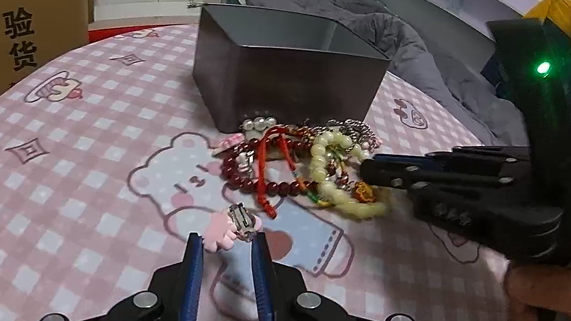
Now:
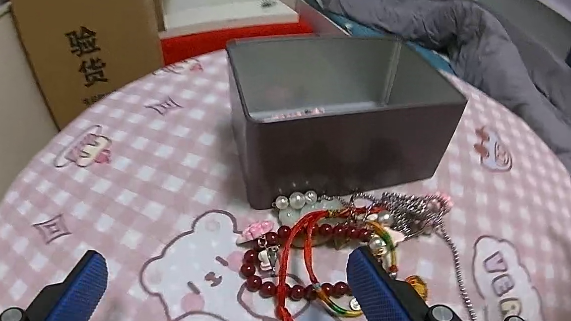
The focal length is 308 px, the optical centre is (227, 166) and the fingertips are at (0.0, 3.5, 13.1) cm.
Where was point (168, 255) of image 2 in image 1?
[152, 165]
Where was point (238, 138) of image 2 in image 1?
[202, 82]
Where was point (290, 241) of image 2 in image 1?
[263, 147]
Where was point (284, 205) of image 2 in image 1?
[249, 127]
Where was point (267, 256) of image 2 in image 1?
[245, 158]
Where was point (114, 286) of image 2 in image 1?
[102, 192]
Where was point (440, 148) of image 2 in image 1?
[368, 98]
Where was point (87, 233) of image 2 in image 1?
[67, 152]
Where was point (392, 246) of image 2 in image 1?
[341, 161]
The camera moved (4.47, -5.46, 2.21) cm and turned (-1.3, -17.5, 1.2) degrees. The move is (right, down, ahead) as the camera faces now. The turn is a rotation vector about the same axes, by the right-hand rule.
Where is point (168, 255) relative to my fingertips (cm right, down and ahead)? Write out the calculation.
Match in image 1: (152, 165)
Lens distortion: small
Corrected for the turn = (152, 165) rotated by (1.3, 17.5, -1.2) degrees = (247, 159)
Disparity in y = 159 - 255 = -96 px
Pixels from centre = 159 - 166 = -7 px
Depth = (focal length * move down - pixels from centre * move ahead) / disparity = (308 * (-5.46) - (-7) * 2.21) / (-96) = (-1681.68 - (-15.47)) / (-96) = -1666.21 / (-96) = 17.4 cm
Right of the camera ~ -3.4 cm
Down from the camera ~ 5.2 cm
From the fingertips = (right, down, depth) - fingertips = (-3.4, 5.2, 17.4) - (0.0, 3.5, 13.1) = (-3.4, 1.7, 4.3) cm
Between the fingers? no
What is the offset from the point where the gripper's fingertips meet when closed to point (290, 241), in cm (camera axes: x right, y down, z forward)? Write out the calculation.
Match in image 1: (263, 147)
Lens distortion: small
Corrected for the turn = (263, 147) rotated by (1.3, 17.5, -1.2) degrees = (365, 136)
Disparity in y = 136 - 241 = -105 px
Pixels from centre = 136 - 166 = -30 px
Depth = (focal length * move down - pixels from centre * move ahead) / disparity = (308 * (-5.46) - (-30) * 2.21) / (-105) = (-1681.68 - (-66.3)) / (-105) = -1615.38 / (-105) = 15.4 cm
Right of the camera ~ 3.2 cm
Down from the camera ~ 3.9 cm
From the fingertips = (right, down, depth) - fingertips = (3.2, 3.9, 15.4) - (0.0, 3.5, 13.1) = (3.2, 0.4, 2.3) cm
Between the fingers? no
